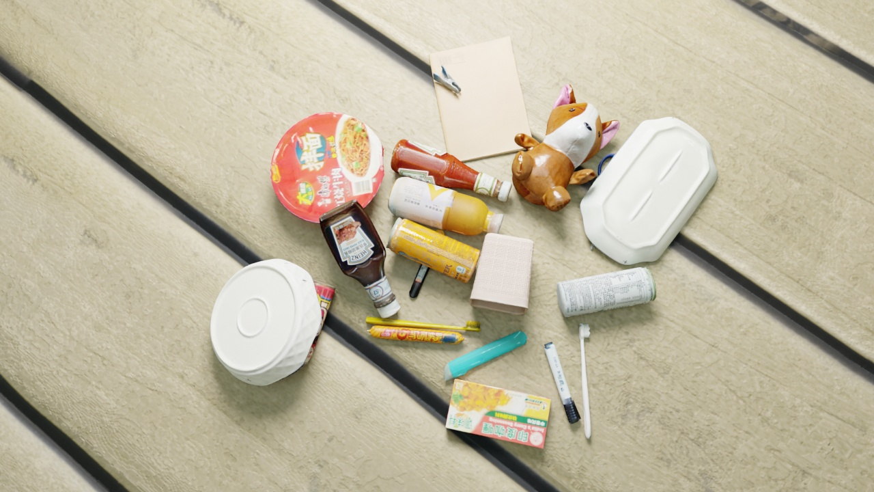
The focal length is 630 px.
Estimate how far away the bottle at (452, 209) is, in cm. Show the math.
Edges: (389, 193), (500, 225)
Physical span ≈ 19.1 cm
Span in the image = √((500 - 389)² + (225 - 193)²) = 116 px
Distance from the camera = focal length × physical span / span in the image = 630 × 19.1 / 116 = 103.7 cm
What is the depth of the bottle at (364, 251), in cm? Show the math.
Edges: (336, 207), (392, 316)
Physical span ≈ 19.8 cm
Span in the image = √((392 - 336)² + (316 - 207)²) = 123 px
Distance from the camera = focal length × physical span / span in the image = 630 × 19.8 / 123 = 101.4 cm
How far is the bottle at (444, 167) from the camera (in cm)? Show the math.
Edges: (392, 154), (510, 191)
Physical span ≈ 20.9 cm
Span in the image = √((510 - 392)² + (191 - 154)²) = 124 px
Distance from the camera = focal length × physical span / span in the image = 630 × 20.9 / 124 = 106.2 cm
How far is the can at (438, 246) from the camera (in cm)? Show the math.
Edges: (390, 231), (475, 268)
Physical span ≈ 14.9 cm
Span in the image = √((475 - 390)² + (268 - 231)²) = 93 px
Distance from the camera = focal length × physical span / span in the image = 630 × 14.9 / 93 = 100.9 cm
